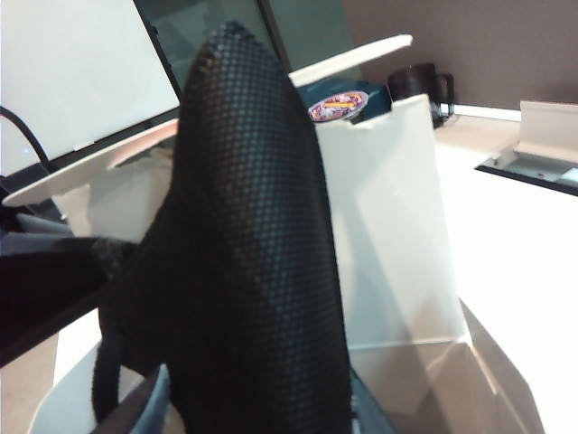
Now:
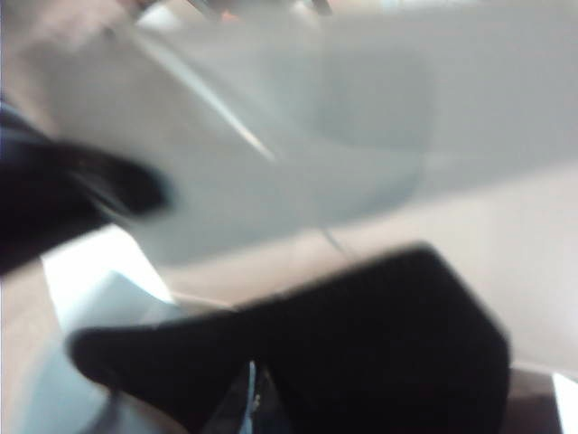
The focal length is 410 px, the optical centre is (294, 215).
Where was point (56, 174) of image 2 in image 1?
moved
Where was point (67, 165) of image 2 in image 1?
moved
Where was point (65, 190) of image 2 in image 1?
moved
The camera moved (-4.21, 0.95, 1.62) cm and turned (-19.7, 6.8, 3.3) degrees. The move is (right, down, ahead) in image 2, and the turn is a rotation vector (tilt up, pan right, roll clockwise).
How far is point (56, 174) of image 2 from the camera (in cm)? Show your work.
In image 1: it moved, so can't triangulate
Estimated depth ≈ 8.9 cm
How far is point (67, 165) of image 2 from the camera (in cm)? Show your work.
In image 1: it moved, so can't triangulate
Estimated depth ≈ 8.7 cm
